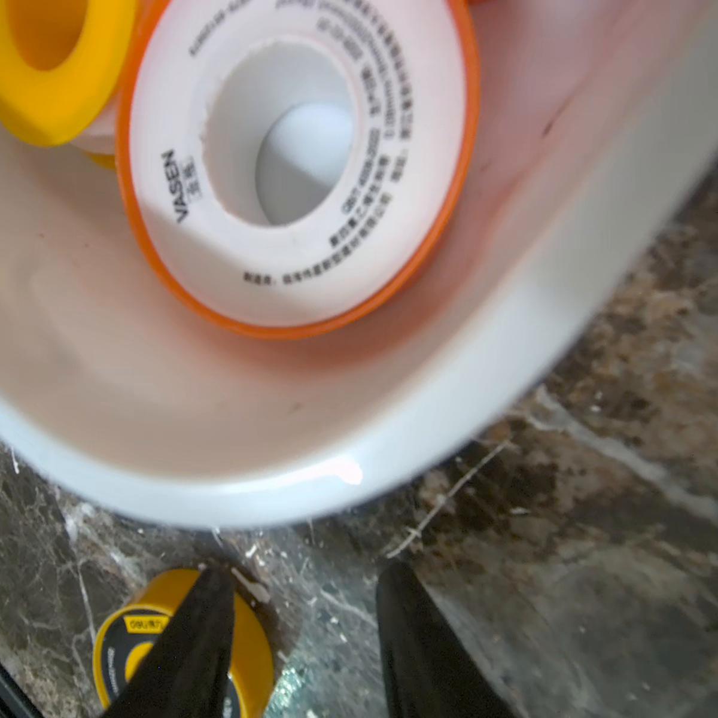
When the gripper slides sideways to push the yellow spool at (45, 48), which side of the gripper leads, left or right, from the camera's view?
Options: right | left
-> left
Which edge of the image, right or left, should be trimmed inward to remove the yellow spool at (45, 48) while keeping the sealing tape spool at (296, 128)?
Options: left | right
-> left
